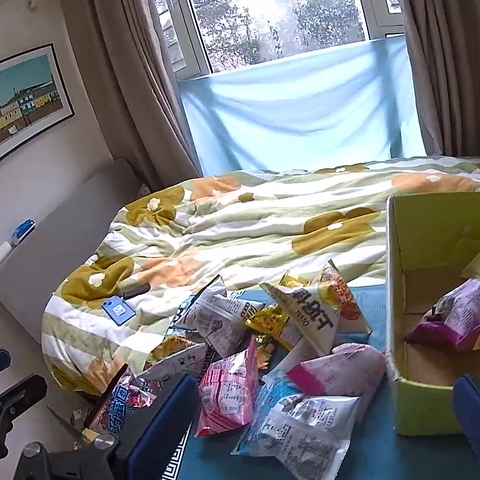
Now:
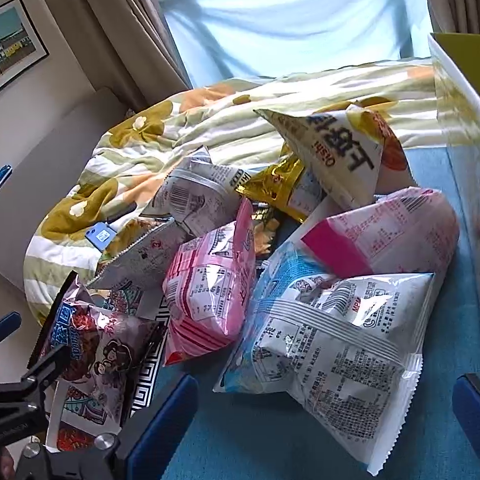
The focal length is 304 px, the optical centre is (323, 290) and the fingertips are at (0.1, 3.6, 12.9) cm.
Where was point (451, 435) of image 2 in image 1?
out of view
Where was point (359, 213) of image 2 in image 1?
[319, 360]
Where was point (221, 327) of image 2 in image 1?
[240, 419]
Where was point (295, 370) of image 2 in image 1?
[280, 445]
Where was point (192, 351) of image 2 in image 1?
[217, 429]
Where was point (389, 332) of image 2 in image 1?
[329, 429]
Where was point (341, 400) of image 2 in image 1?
[302, 461]
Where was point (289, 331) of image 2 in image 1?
[277, 426]
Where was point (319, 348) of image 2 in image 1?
[292, 435]
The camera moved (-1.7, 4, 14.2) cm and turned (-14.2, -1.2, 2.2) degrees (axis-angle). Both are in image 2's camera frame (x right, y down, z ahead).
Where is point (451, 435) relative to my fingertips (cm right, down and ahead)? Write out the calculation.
Same point in image 1: out of view, so can't triangulate
Depth by eye ≈ 15.4 cm
Right of the camera ≈ 7.6 cm
Down from the camera ≈ 8.6 cm
From the fingertips = (right, down, depth) − fingertips = (7.6, 8.6, 15.4) − (0.1, 3.6, 12.9) = (7.5, 5.0, 2.5) cm
Is that point where the fingertips would close? no
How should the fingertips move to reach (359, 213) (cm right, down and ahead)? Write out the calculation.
Same point in image 1: (319, 360)
Lens distortion: too large to triangulate
Depth by eye ≈ 17.4 cm
Right of the camera = (x − centre x) × depth / focal length = (359 − 323) × 17.4 / 304 = 2.1 cm
Down from the camera = (y − centre y) × depth / focal length = (213 − 290) × 17.4 / 304 = -4.4 cm
From the fingertips = (right, down, depth) − fingertips = (2.1, -4.4, 17.4) − (0.1, 3.6, 12.9) = (2.0, -8.0, 4.5) cm
Is that point where the fingertips would close? no
